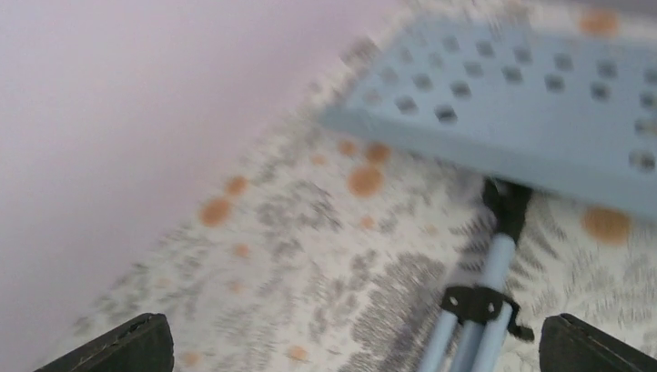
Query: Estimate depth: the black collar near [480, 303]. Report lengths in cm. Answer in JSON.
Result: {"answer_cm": 29.6}
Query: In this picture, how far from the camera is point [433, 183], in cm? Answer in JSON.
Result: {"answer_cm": 42.0}
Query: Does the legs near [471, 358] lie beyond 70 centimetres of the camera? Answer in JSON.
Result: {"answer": false}
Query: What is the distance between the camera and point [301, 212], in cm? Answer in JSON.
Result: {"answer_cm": 44.2}
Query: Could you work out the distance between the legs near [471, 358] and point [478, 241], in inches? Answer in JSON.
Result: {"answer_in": 4.6}
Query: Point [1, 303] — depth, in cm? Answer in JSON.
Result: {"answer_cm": 37.2}
